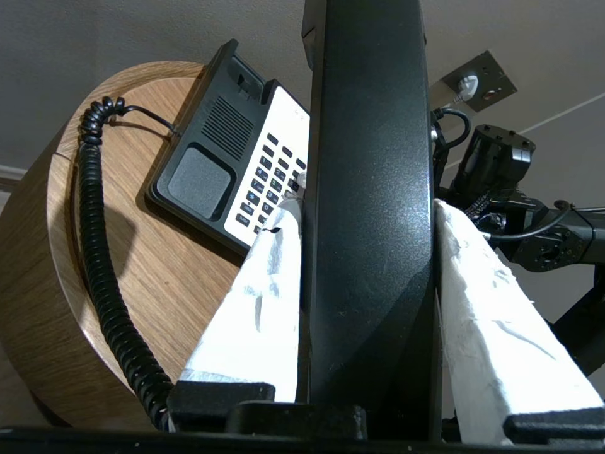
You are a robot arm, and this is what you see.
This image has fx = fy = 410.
Q: Say which is more distant from the camera: point (138,149) or point (373,87).
A: point (373,87) B: point (138,149)
A: B
Q: How far is the phone handset at (368,189) from where the picture was taken?
A: 1.084 m B: 0.102 m C: 0.493 m D: 0.225 m
A: B
Q: How much distance lies between point (181,149) and point (373,87), point to point?
A: 2.533 m B: 0.602 m C: 1.235 m D: 0.293 m
A: D
Q: Work out how far point (138,149) is from the phone handset at (368,189).
A: 0.154 m B: 0.327 m
A: B
Q: Are the camera and point (181,149) separated by more than 0.9 m?
A: Yes B: No
A: B
